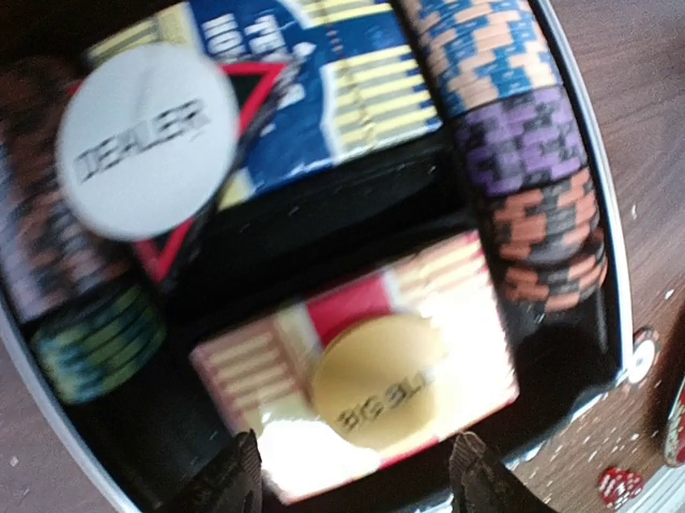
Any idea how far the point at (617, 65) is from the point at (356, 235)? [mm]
167 mm.

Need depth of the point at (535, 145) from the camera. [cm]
8.4 cm.

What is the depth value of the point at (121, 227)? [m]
0.073 m.

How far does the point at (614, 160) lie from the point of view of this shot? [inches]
5.5 in.

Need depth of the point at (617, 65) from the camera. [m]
0.133 m.

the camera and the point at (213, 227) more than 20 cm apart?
No.

